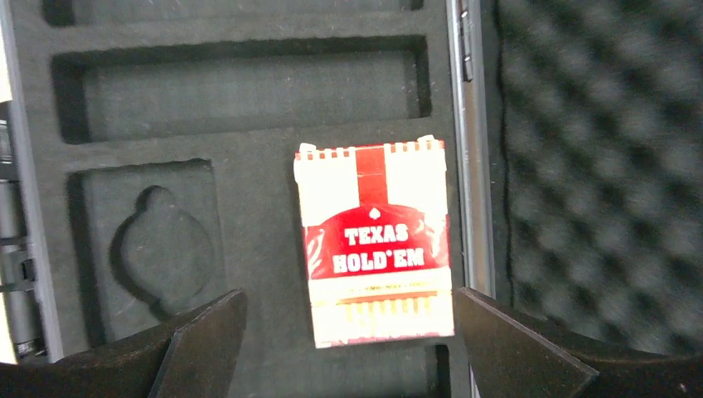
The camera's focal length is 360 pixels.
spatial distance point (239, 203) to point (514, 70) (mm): 148
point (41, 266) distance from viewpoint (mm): 164
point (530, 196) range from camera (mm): 179
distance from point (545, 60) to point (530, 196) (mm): 65
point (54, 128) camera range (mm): 162
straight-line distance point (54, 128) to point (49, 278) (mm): 69
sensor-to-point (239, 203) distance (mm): 170
